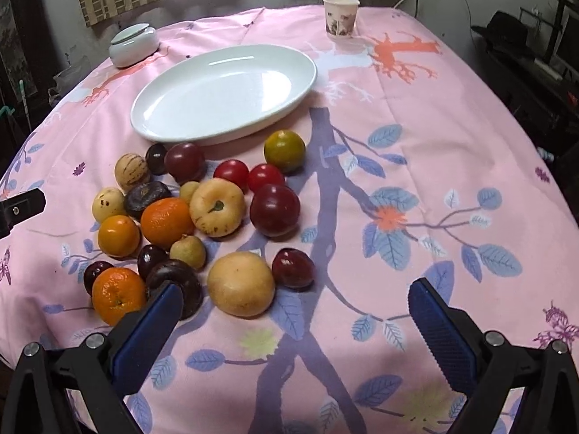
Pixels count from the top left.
Would pulling the yellow fruit at [109, 201] toward the dark red fruit at [276, 203] mean dragging it to the left in the image?
Answer: No.
If a robot sorting these two by position mixed up its rule and ordered them right-to-left instead of left-to-right, which comes first, the yellow fruit at [109, 201] or the dark red fruit at [276, 203]?
Answer: The dark red fruit.
